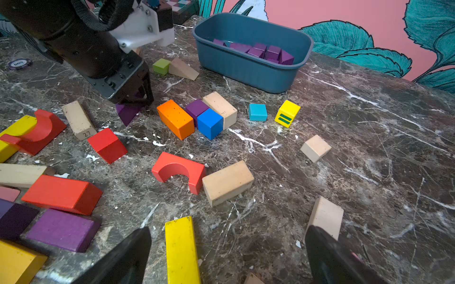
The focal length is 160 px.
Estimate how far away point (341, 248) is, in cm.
7.4
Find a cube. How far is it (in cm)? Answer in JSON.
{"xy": [105, 142], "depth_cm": 21.6}
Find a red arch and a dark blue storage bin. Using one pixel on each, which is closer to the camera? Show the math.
Red arch: at (171, 165), depth ≈ 20.6 cm
Dark blue storage bin: at (228, 27), depth ≈ 41.7 cm
Depths: 20.6 < 41.7
Closer: red arch
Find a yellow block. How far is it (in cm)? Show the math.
Position in the image: (180, 243)
Edges: (166, 251), (196, 250)
Size in pixels = √((196 − 166)² + (251 − 250)²) = 30 px
True size ≈ 3.1 cm
Depth = focal length × true size ÷ size in pixels = 160 × 3.1 ÷ 30 = 16.5 cm
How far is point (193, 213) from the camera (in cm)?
20.1
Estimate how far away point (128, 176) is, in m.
0.22
